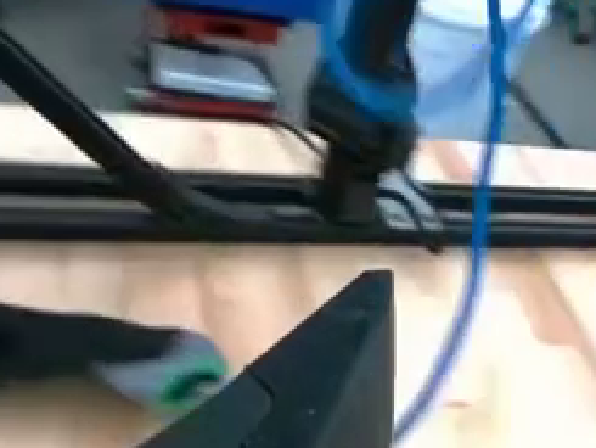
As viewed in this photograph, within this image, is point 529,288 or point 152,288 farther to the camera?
point 529,288

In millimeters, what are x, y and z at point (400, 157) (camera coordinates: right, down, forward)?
(85, -55, 636)

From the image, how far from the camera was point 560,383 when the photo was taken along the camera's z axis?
1.937ft

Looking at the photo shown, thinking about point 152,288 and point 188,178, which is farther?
point 188,178

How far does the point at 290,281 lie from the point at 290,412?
1.834ft

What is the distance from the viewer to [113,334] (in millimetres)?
507

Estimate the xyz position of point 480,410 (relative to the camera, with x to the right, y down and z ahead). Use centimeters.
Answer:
(13.1, 13.2, 55.5)

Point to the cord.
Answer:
(485, 176)

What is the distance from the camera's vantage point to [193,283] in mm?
606

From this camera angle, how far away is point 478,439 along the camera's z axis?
0.535m

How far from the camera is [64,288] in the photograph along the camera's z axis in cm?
57.9

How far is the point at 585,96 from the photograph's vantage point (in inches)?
113.91

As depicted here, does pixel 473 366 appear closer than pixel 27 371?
No

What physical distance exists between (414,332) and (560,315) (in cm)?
14.2

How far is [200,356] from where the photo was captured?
491 millimetres

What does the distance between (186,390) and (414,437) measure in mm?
152

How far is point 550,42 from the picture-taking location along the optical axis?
3.261 meters

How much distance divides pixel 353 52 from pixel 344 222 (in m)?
0.152
